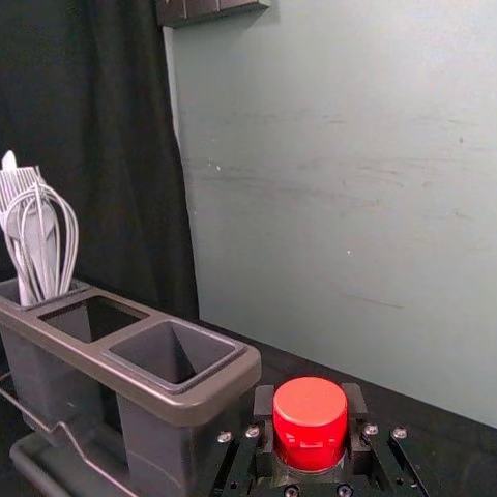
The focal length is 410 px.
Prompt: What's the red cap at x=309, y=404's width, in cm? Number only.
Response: 2.5

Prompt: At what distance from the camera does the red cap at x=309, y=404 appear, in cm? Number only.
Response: 14.2

